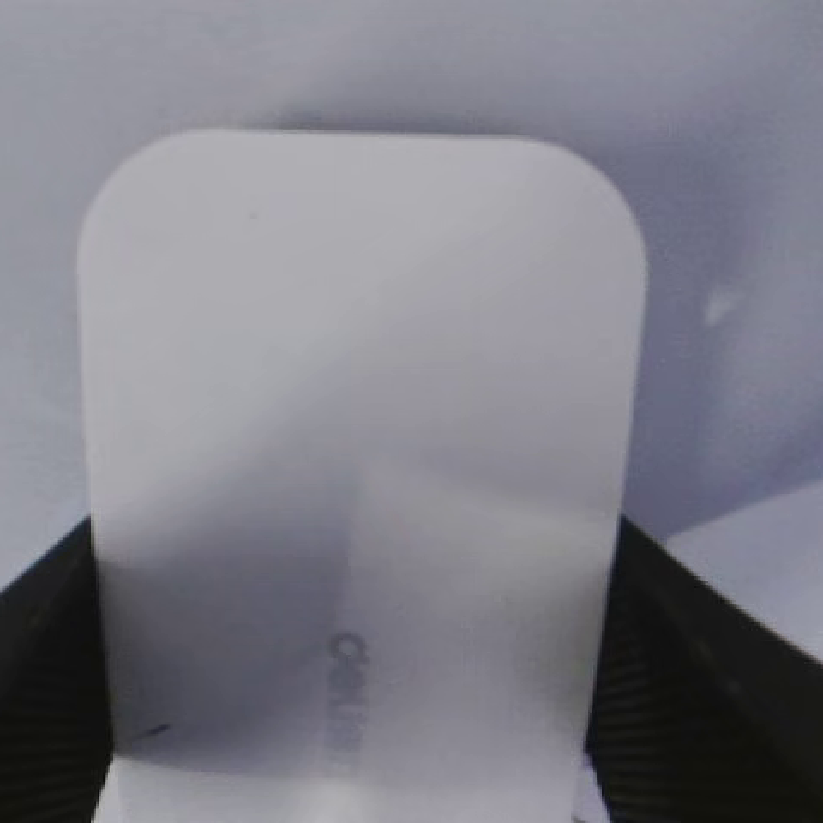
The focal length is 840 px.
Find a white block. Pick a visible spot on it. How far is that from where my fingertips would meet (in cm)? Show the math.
Where the fingertips would meet: at (347, 556), depth ≈ 12.1 cm
White block: at (360, 465), depth ≈ 9.6 cm
Forward = object depth − fingertip depth = 9.6 − 12.1 = -2.5 cm
Right of the fingertips ≈ 0.2 cm
Down from the fingertips ≈ -1.6 cm
Total distance = √(forward² + right² + down²) = √((-2.5)² + 0.2² + (-1.6)²) = 3.0 cm
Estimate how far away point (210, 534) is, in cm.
9.9
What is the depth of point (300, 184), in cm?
8.9
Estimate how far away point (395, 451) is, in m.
0.10
